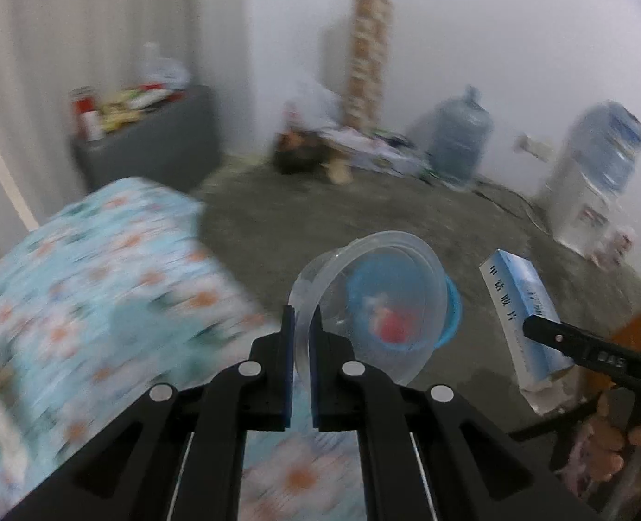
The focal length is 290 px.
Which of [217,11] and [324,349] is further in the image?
[217,11]

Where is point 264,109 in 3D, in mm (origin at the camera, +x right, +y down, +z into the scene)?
(-239, -660, 1108)

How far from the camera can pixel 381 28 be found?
2.941ft

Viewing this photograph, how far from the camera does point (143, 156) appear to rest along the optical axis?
77.7cm

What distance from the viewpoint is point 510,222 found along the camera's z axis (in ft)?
3.525

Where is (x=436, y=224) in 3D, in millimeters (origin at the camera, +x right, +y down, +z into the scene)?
(450, -136, 1031)

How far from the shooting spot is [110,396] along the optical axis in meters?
0.163

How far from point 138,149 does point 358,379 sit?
984mm

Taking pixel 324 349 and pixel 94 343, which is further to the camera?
pixel 94 343

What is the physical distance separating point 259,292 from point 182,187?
0.581m

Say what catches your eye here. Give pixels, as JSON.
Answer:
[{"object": "clear plastic bowl", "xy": [375, 307]}]

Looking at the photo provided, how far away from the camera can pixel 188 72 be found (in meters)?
1.037

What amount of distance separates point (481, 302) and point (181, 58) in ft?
5.205

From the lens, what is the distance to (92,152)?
61.0cm

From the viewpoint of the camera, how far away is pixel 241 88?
100.6cm

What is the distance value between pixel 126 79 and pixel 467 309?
154.3 cm

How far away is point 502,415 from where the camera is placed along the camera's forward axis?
22.91 inches

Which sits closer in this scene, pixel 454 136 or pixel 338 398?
pixel 338 398
